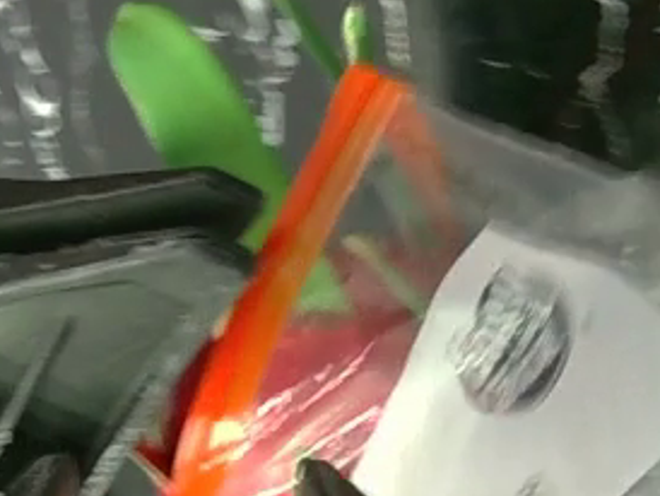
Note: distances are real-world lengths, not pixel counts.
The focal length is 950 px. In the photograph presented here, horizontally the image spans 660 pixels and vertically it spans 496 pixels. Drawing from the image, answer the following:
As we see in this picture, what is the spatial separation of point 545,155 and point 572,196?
0.01 metres

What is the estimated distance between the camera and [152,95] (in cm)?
17.7

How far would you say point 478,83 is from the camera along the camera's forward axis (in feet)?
0.80

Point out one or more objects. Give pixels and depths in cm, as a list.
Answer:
- zipper [246, 345]: 18.0 cm

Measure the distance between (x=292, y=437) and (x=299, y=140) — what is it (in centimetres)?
12.8

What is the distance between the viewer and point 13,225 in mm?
179

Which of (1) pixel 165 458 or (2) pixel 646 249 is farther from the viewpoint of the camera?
(2) pixel 646 249

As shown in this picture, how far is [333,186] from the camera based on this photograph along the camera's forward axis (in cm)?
18.0

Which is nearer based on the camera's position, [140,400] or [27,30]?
[140,400]

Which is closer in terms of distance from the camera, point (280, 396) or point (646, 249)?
point (280, 396)

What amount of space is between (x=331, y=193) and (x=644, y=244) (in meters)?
0.08

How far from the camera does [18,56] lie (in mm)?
404

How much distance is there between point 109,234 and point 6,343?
30mm

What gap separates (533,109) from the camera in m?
0.23

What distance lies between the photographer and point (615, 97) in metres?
0.22

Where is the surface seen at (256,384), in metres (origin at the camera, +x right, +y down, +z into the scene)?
(-0.014, 0.027, 0.183)

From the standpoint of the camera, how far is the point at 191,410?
187 mm

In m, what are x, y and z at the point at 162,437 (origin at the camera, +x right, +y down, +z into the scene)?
(-0.035, 0.040, 0.195)
